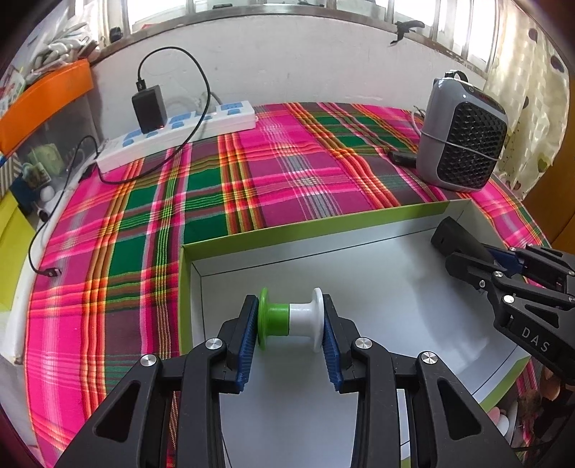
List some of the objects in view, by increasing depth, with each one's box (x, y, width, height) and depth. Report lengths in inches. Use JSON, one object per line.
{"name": "white box with green rim", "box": [179, 199, 350, 269], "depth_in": 5.7}
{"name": "black power adapter", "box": [132, 79, 35, 55], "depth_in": 8.4}
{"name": "white power strip", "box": [97, 101, 160, 72], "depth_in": 9.1}

